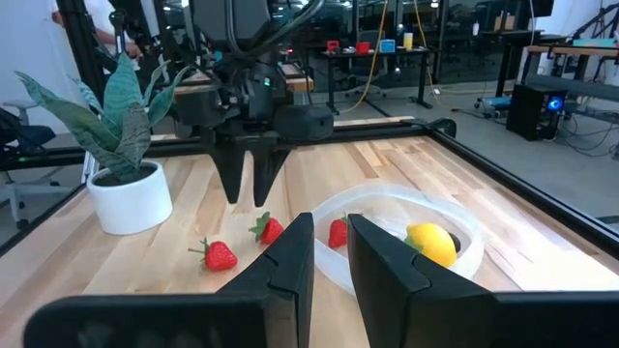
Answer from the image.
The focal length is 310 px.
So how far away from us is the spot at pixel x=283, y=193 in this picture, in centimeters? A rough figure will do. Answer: 52 cm.
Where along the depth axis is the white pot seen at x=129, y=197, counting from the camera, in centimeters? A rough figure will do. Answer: 41 cm.
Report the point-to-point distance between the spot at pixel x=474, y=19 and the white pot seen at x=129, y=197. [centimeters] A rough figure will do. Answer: 467 cm.
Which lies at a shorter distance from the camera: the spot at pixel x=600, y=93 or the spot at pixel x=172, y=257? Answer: The spot at pixel x=172, y=257.
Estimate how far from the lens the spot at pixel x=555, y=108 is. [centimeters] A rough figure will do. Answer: 282 cm.
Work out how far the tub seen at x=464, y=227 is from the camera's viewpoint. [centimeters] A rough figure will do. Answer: 34 cm.
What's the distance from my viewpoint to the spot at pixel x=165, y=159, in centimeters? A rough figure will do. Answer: 69 cm.
